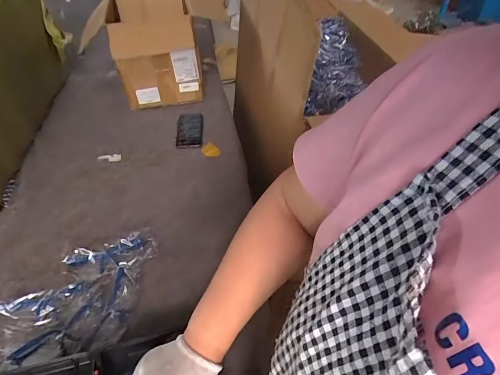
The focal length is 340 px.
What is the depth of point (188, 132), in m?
1.063
